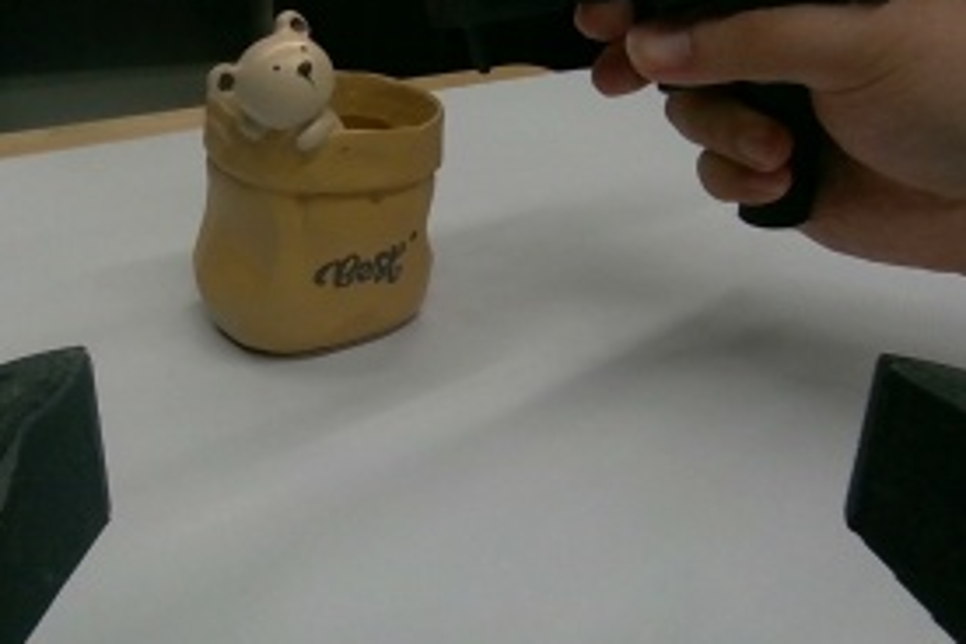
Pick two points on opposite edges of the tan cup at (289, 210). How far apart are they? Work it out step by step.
Actual span: about 7.1 cm
Opposite edges: (208, 204), (424, 221)
Span in the image = sqrt((424 - 208)^2 + (221 - 204)^2) = 217 px
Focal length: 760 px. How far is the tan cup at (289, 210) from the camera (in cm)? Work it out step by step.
Distance from the camera = focal length * actual span / span in the image = 760 * 7.1 / 217 = 24.9 cm
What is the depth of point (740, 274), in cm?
34.3
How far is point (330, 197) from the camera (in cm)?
22.9
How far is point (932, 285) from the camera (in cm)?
34.9
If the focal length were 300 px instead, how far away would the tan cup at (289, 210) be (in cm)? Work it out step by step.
Distance from the camera = focal length * actual span / span in the image = 300 * 7.1 / 217 = 9.8 cm
